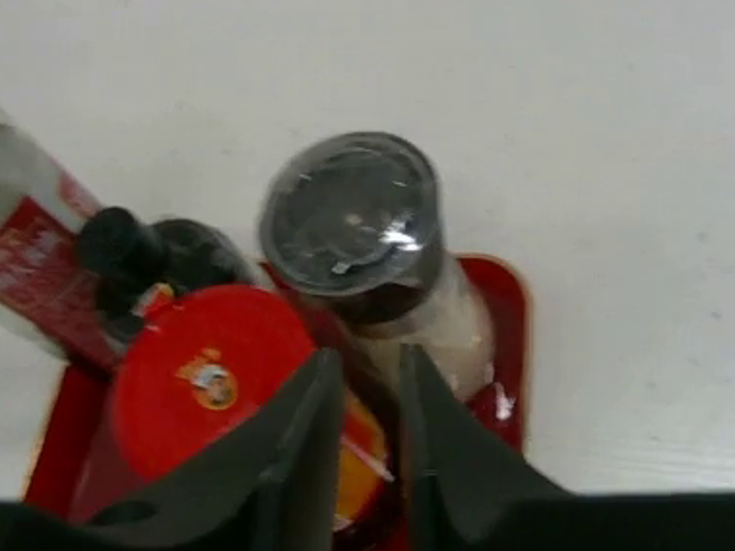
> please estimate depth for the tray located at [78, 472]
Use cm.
roughly 37.9 centimetres
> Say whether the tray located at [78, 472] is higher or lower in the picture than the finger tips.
lower
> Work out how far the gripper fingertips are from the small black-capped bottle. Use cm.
roughly 13.7 centimetres
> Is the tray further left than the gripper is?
yep
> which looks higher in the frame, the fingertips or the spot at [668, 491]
the fingertips
